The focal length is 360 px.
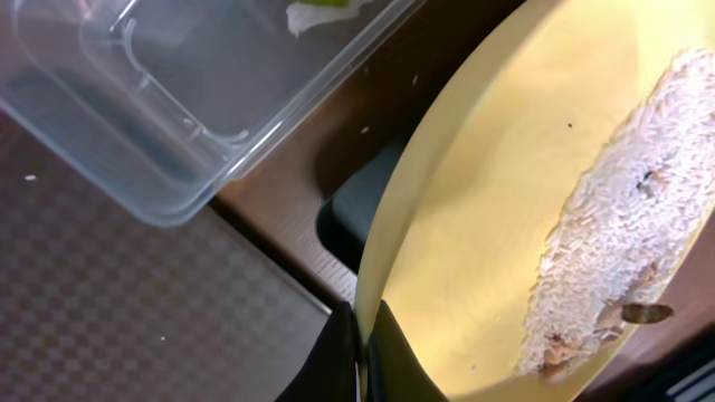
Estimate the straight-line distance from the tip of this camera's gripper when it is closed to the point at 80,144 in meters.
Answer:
0.162

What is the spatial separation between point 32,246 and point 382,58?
0.302 metres

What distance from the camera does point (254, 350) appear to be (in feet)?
1.034

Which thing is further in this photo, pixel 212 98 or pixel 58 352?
pixel 58 352

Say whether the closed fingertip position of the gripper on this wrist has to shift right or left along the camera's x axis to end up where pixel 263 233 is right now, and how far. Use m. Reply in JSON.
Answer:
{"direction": "left", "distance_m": 0.071}

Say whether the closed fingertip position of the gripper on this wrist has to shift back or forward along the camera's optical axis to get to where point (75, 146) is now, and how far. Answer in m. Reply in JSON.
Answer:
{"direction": "forward", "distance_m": 0.072}

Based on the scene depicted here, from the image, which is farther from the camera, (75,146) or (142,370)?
(142,370)

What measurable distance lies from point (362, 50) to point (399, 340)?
0.215m

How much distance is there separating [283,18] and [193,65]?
68 mm

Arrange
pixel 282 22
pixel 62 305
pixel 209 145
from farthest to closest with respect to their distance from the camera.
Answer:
pixel 62 305, pixel 209 145, pixel 282 22

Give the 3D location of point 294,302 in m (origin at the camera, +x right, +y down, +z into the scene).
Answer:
(-0.050, 0.086, 0.303)

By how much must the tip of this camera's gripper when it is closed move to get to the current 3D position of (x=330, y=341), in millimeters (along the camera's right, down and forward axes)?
(-5, -7, -24)

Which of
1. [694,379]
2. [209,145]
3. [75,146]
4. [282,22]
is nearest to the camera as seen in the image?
[75,146]

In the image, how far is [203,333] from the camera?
0.308m

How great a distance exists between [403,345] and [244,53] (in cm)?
23.0

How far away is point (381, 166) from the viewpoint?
0.883 feet

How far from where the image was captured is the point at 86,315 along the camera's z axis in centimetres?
29.9

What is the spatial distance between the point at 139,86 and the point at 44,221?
13.3 centimetres

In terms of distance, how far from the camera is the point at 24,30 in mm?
235

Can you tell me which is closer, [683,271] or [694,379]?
[683,271]

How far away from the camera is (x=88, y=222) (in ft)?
0.904

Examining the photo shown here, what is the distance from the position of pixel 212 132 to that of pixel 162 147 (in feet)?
0.128

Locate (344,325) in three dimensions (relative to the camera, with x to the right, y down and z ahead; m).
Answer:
(-0.002, 0.027, 0.078)

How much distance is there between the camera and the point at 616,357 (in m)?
0.335

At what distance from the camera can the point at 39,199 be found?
0.881 ft

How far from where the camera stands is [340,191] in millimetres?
274

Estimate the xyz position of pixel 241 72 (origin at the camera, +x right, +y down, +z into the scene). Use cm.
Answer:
(-7.6, -8.7, 24.6)
